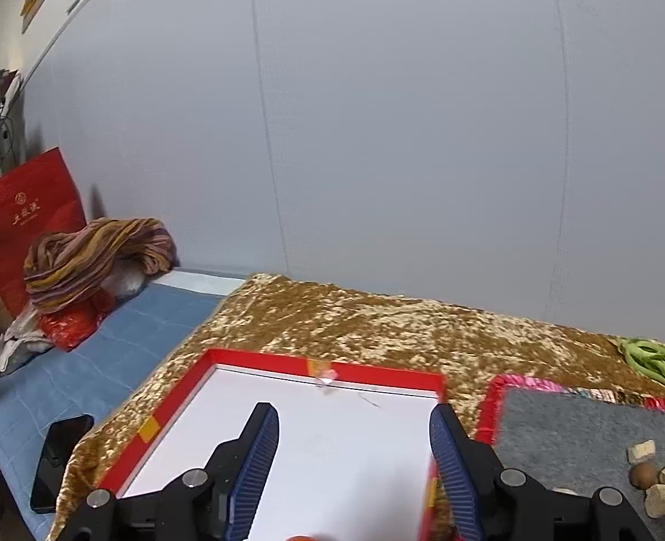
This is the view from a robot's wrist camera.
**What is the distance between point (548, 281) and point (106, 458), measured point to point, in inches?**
Around 21.3 inches.

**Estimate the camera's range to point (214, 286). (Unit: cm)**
About 56.4 centimeters from the camera.

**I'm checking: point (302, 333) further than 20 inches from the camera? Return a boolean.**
false

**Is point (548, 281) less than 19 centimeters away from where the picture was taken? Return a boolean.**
false

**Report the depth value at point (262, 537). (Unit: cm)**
19.3 centimeters from the camera.

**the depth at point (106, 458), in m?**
0.264 meters or so.

